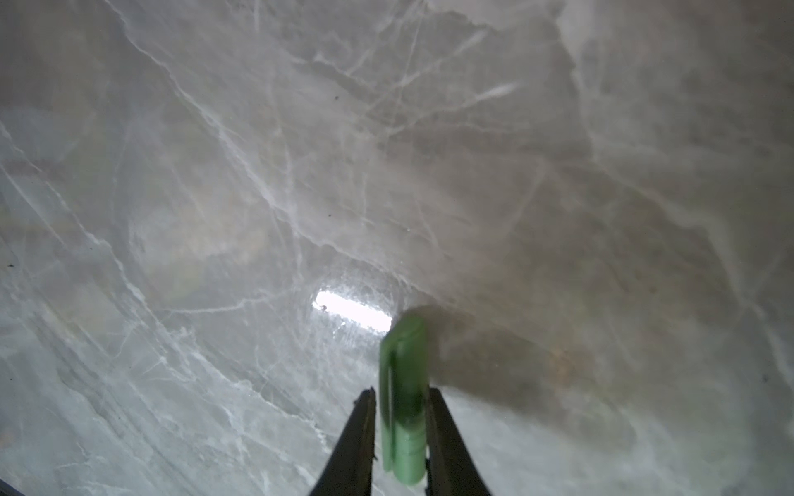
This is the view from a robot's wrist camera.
Cam-frame end effector up/down to face the green pen cap: up
